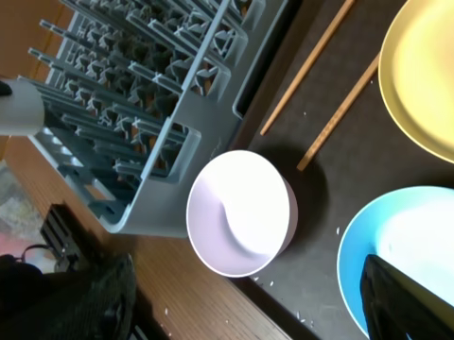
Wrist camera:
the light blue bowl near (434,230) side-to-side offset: Right by 14.8 cm
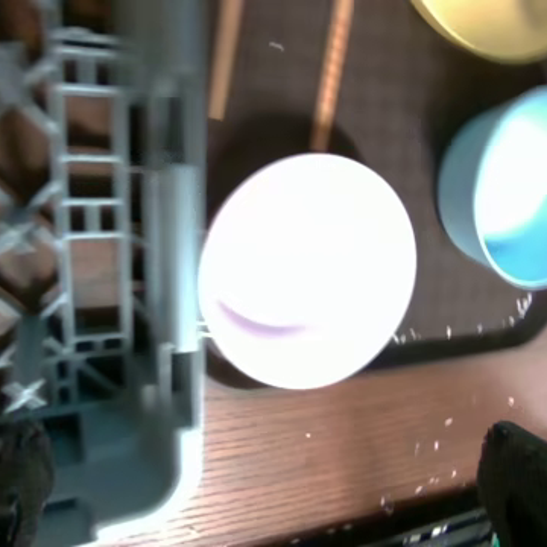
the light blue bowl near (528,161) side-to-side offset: Right by 18.8 cm
